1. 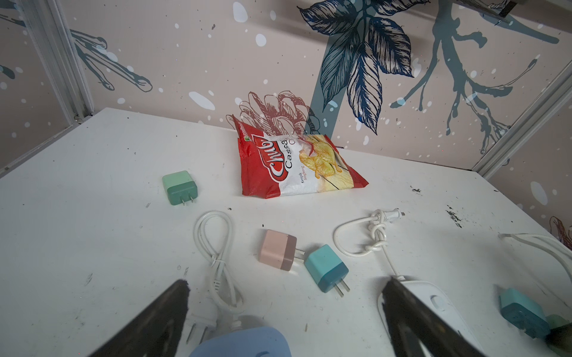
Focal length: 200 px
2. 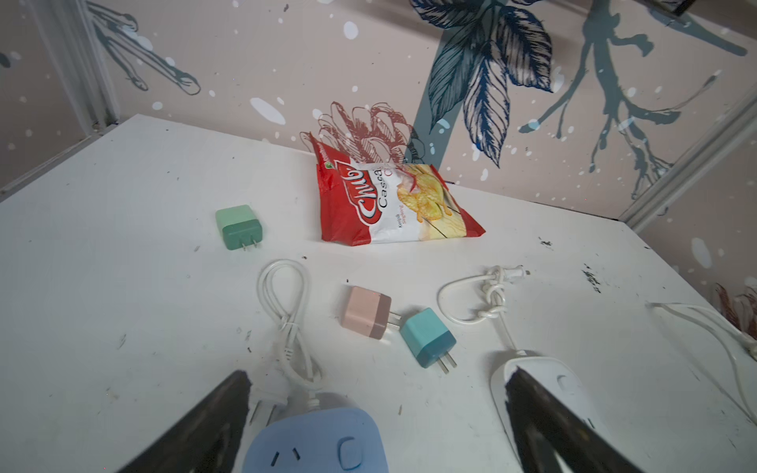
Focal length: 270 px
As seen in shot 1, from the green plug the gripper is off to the right.
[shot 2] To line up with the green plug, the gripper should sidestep left.
